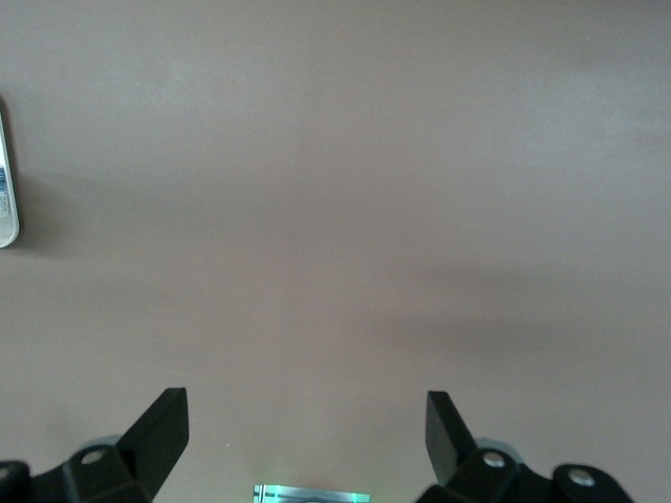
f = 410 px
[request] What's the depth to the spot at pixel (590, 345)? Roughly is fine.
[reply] 617 mm
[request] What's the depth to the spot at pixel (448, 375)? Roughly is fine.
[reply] 627 mm
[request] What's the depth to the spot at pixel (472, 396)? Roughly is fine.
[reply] 636 mm
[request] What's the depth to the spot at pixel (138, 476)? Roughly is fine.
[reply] 116 mm
